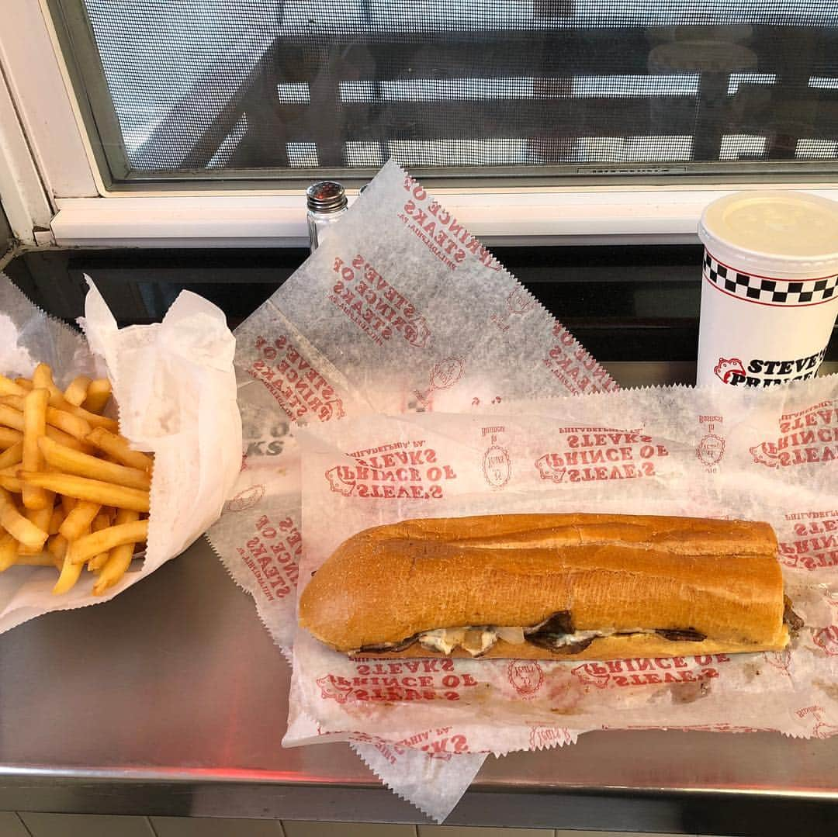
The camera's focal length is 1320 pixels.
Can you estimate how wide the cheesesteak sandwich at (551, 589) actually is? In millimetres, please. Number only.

78

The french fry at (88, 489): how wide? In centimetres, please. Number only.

1.1

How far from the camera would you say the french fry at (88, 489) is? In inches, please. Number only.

28.9

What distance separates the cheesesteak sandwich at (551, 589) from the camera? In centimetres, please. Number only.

72.2

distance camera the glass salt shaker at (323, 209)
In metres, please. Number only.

0.866

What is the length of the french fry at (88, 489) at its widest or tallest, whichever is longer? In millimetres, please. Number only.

74

